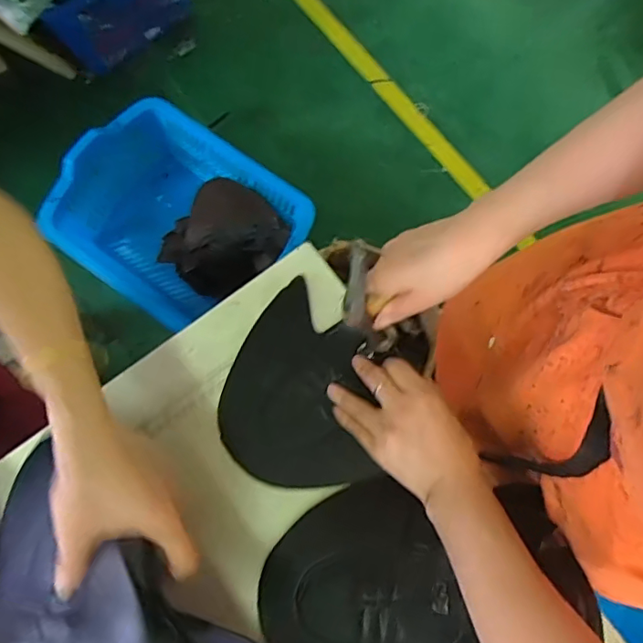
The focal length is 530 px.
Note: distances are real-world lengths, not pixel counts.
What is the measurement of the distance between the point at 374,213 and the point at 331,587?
107.6cm

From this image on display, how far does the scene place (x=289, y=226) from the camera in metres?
1.22

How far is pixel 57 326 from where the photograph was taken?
394 millimetres

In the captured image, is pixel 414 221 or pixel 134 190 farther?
pixel 414 221

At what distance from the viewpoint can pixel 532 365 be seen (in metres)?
0.47

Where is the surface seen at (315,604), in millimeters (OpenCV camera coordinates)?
(-5, 248, 468)

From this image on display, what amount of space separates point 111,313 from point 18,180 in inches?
22.37

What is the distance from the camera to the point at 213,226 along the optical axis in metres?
1.19

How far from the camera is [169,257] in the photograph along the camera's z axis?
1207 mm

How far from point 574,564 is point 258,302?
37.5 centimetres

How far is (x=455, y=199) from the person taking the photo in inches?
54.37

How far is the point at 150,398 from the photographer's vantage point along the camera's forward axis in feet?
1.73

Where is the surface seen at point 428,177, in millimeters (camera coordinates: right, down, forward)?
(276, -370, 1372)

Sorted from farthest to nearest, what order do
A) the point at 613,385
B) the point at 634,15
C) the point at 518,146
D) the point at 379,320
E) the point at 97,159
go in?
the point at 634,15 → the point at 518,146 → the point at 97,159 → the point at 379,320 → the point at 613,385

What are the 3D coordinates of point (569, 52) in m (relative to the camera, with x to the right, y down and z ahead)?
(0.609, -0.660, 1.311)

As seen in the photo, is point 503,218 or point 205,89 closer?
point 503,218

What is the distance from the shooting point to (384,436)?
455 millimetres

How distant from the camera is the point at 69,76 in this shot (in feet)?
4.33

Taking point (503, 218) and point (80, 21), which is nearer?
point (503, 218)

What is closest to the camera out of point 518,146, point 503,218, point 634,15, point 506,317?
point 503,218

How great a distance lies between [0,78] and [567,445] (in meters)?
1.50

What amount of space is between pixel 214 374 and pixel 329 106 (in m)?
1.08

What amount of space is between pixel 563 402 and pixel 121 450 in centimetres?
32.0
